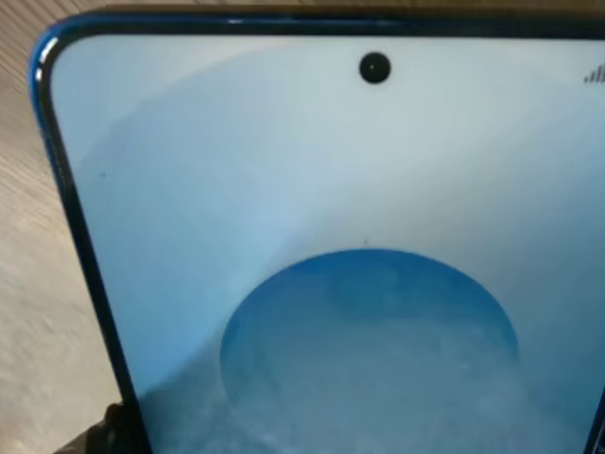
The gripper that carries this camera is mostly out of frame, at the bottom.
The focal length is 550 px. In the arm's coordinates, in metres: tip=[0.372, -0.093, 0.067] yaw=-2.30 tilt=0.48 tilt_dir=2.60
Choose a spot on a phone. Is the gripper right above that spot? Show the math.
Phone: pixel (371, 188)
Where the gripper would land: (369, 435)
Offset right in the picture ~ 0.001 m
Offset up in the picture ~ 0.049 m
Picture right, in the arm's axes = (cos(yaw), sin(yaw)) = (cos(-2.30), sin(-2.30)) = (-0.666, -0.746)
Picture up, in the arm's axes = (-sin(yaw), cos(yaw)) = (0.746, -0.666)
Move = offset right * picture right + offset up * picture up = 0.001 * (-0.666, -0.746) + 0.049 * (0.746, -0.666) = (0.036, -0.033) m
Target = tip + move = (0.372, -0.093) + (0.036, -0.033) = (0.408, -0.126) m
Length of the move = sqrt(0.036**2 + (-0.033)**2) = 0.049 m
Lined up (within 0.02 m)? 0.049 >= 0.02, so no
